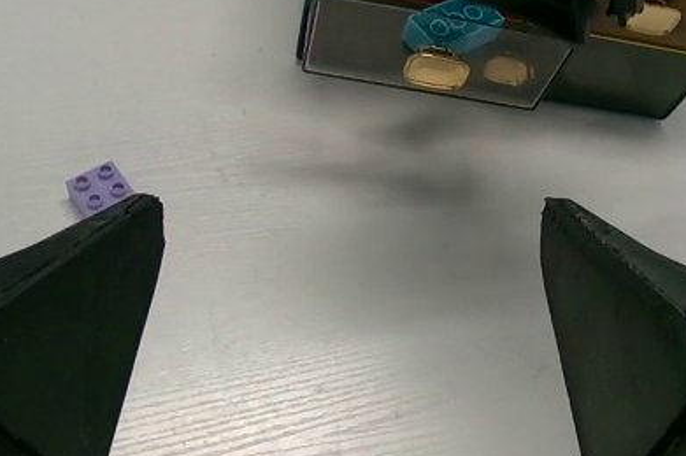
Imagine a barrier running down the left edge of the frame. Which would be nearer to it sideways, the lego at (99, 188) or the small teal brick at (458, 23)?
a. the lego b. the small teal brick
a
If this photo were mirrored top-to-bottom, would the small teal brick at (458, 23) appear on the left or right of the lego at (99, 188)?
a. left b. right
b
